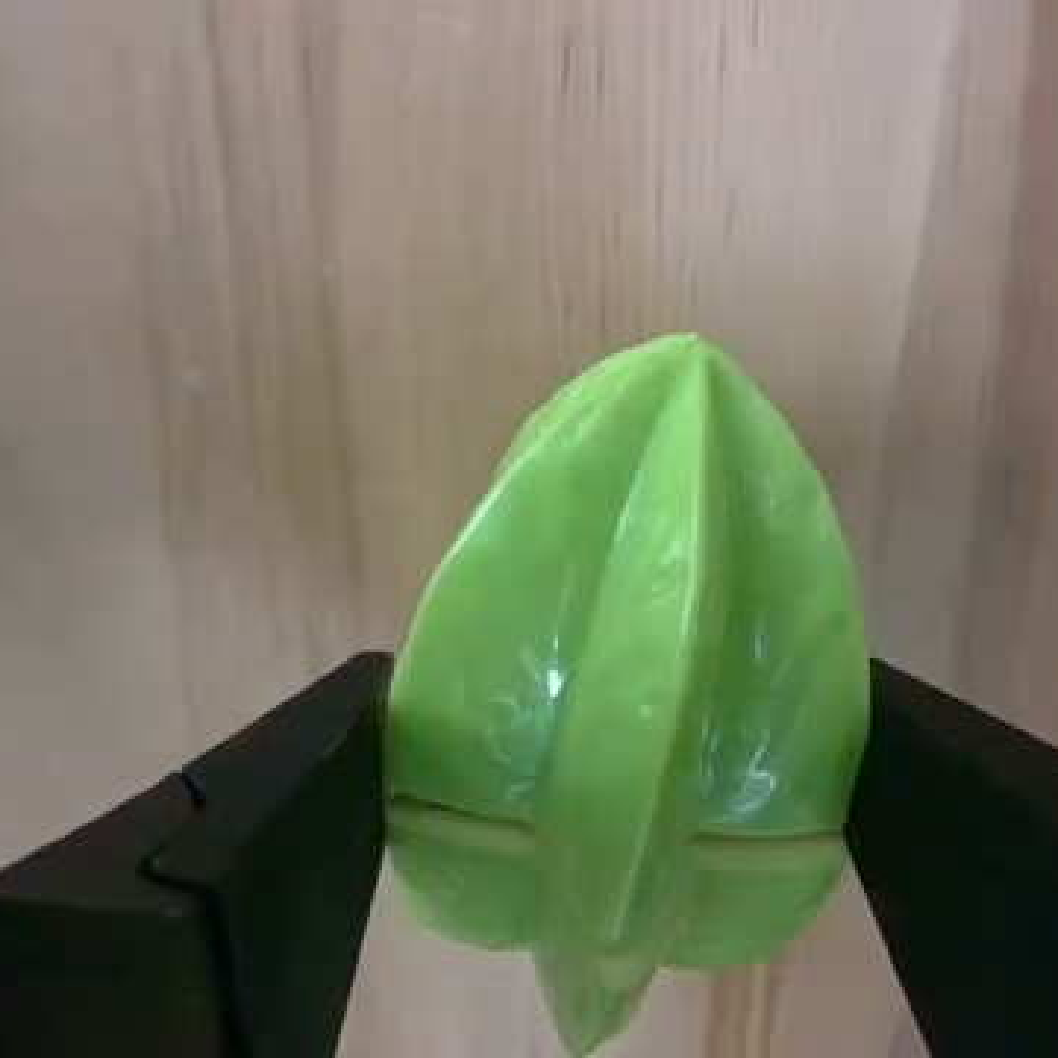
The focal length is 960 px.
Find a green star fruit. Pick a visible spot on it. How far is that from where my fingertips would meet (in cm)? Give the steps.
Where the fingertips would meet: at (630, 705), depth ~ 11.0 cm
Green star fruit: at (630, 674), depth ~ 8.5 cm
Forward = object depth - fingertip depth = 8.5 - 11.0 = -2.5 cm
Right of the fingertips ~ -0.2 cm
Down from the fingertips ~ -0.7 cm
Total distance = sqrt(forward**2 + right**2 + down**2) = sqrt((-2.5)**2 + (-0.2)**2 + (-0.7)**2) = 2.6 cm
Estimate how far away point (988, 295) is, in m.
0.115
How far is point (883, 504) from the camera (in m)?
0.125
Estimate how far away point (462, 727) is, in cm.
9.1
